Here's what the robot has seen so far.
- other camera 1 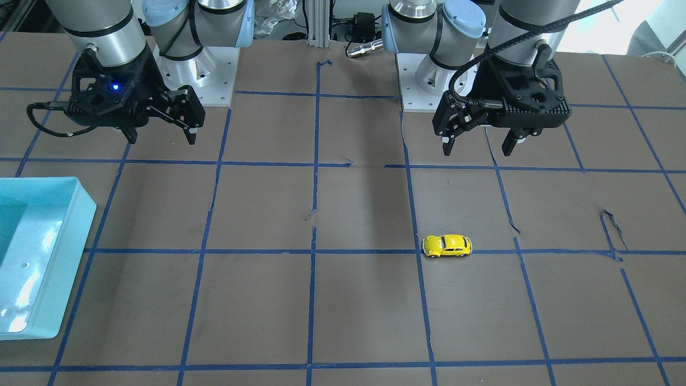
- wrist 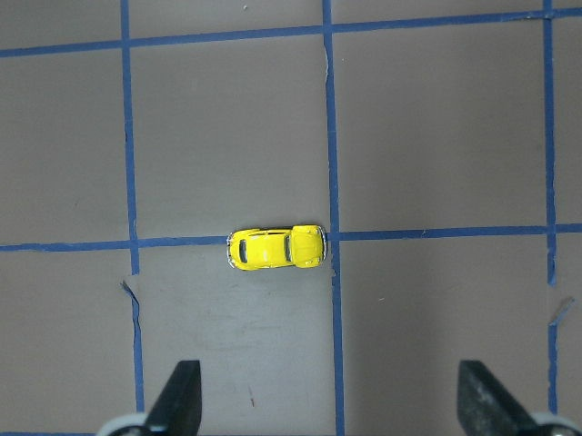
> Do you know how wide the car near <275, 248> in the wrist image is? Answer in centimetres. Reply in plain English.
It measures about 4.3 cm.
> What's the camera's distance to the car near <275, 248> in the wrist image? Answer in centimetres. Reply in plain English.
Approximately 45.9 cm.
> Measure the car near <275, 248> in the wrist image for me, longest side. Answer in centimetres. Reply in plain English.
It measures roughly 11.4 cm.
